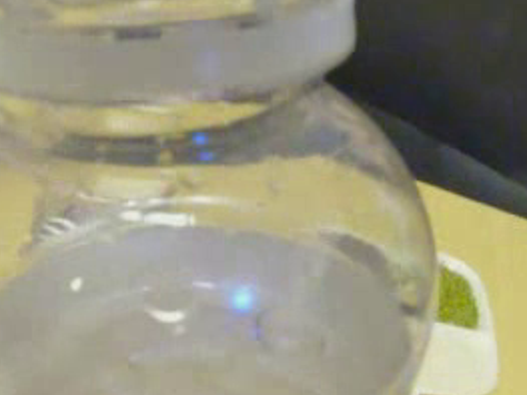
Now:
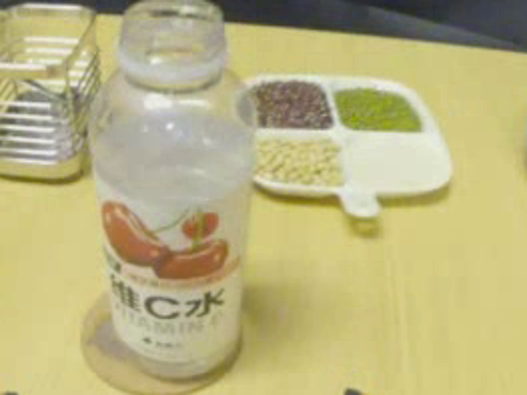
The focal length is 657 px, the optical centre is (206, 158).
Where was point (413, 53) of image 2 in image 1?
[483, 223]
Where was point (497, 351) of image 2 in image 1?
out of view
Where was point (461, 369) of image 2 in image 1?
out of view
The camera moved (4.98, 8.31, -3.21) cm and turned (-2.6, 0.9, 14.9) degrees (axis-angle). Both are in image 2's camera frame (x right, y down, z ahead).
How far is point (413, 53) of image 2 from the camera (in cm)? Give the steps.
Same point in image 1: (483, 223)
Lens distortion: too large to triangulate
Estimated depth ≈ 60.4 cm
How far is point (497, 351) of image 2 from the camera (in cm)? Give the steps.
Same point in image 1: out of view, so can't triangulate
Estimated depth ≈ 29.6 cm
